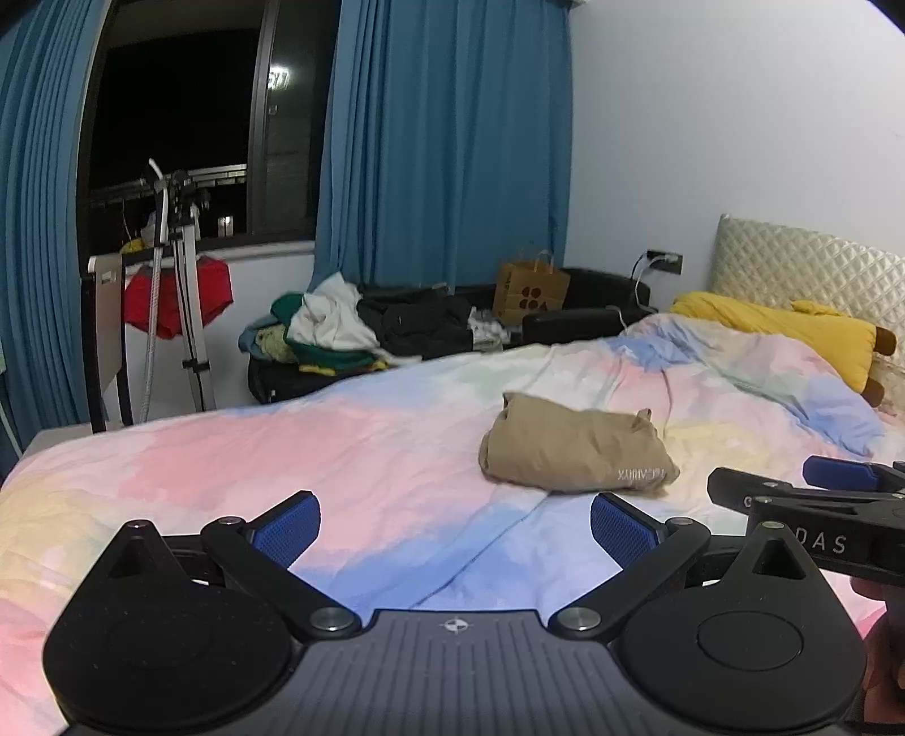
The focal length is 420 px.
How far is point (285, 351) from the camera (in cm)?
137.3
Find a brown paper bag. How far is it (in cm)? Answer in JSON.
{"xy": [529, 287], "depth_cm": 187.5}
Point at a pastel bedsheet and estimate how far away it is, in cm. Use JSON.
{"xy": [416, 530], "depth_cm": 43.3}
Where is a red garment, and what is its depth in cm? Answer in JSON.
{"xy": [215, 290], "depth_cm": 121.2}
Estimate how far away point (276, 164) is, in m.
1.552
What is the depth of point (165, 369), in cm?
140.3
